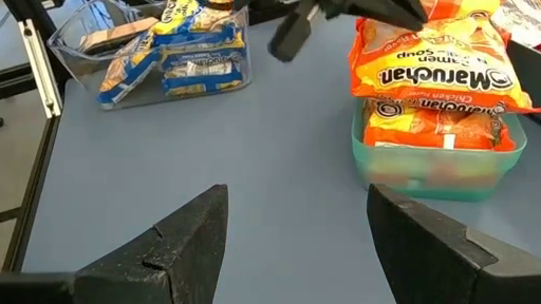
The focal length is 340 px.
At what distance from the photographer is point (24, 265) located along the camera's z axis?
31.9 centimetres

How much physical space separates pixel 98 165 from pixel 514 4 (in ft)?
1.745

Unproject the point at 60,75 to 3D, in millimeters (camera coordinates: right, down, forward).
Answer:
(-341, -125, 554)

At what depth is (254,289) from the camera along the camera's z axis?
0.270 metres

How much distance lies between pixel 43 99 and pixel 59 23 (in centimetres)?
12.3

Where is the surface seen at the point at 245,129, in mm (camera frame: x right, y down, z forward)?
(-30, -27, 412)

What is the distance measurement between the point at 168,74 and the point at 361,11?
284mm

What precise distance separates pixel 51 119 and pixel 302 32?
0.423 metres

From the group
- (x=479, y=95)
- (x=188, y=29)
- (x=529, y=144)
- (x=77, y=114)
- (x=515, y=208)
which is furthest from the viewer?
(x=77, y=114)

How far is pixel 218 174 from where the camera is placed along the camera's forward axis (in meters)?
0.365

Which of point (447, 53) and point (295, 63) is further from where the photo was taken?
point (295, 63)

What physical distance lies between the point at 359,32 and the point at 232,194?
0.670 feet

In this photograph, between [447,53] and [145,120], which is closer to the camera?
[447,53]

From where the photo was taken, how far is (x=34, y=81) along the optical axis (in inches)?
22.00

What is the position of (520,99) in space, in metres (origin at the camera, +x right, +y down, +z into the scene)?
(0.184, -0.038, 0.249)

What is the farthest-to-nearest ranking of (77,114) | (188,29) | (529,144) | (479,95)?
(77,114) > (188,29) > (529,144) > (479,95)

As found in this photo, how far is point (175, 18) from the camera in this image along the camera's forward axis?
1.459 feet

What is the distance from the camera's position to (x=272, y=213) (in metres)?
0.319

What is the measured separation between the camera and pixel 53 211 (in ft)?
1.194

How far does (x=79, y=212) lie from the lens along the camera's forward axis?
357mm

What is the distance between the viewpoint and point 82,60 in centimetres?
43.5

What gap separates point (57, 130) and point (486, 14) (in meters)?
0.530

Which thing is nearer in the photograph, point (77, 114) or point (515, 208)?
point (515, 208)
